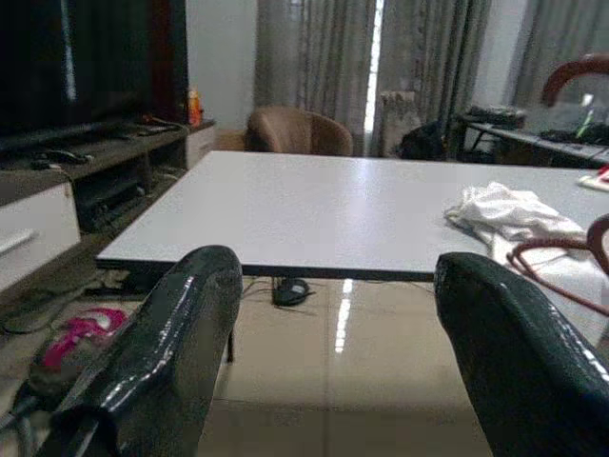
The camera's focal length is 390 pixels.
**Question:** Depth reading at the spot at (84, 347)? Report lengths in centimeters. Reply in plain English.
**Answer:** Looks like 102.1 cm.

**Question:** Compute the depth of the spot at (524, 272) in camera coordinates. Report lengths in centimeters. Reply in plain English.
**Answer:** Maybe 45.9 cm.

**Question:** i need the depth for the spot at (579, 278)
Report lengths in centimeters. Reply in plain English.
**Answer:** 45.8 cm.

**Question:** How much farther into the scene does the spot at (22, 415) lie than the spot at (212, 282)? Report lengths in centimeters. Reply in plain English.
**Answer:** The gap is 89.4 cm.

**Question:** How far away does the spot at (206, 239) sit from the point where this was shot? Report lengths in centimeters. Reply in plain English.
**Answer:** The camera is 50.9 cm from the spot at (206, 239).

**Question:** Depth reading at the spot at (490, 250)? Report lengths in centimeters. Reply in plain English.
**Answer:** Around 50.2 cm.

